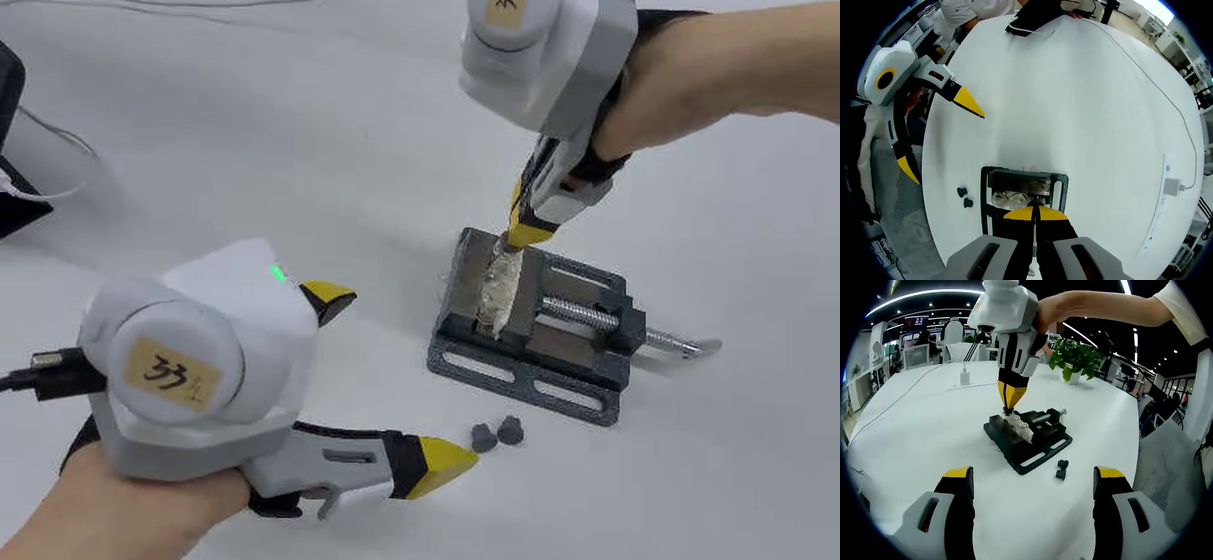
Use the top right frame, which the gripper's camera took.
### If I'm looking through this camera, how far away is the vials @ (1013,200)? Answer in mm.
~135 mm.

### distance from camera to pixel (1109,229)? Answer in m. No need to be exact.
~0.16 m.

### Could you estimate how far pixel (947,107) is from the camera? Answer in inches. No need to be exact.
~8 in.

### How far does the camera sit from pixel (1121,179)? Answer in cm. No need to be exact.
~17 cm.

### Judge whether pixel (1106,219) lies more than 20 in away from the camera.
No.

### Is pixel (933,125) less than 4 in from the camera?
No.

